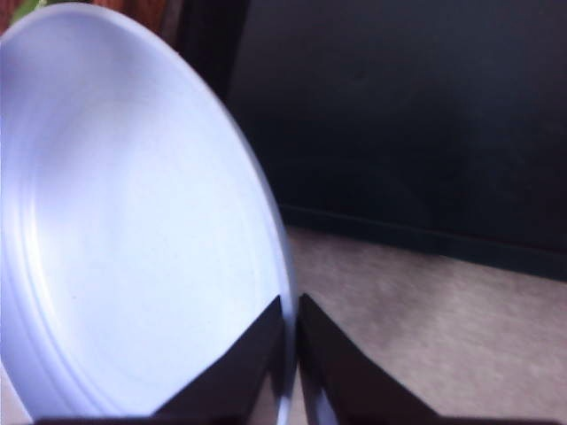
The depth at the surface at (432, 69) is 19.1 centimeters.
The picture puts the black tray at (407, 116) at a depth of 19.5 centimeters.
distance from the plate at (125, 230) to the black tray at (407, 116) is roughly 14.2 centimeters
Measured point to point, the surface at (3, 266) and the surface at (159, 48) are 17.0 centimeters apart.
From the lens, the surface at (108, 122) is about 16.6 centimeters away.
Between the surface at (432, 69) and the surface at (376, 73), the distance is 2.8 centimeters.
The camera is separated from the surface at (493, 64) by 17.7 centimeters.
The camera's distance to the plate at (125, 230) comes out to 17.6 centimeters.
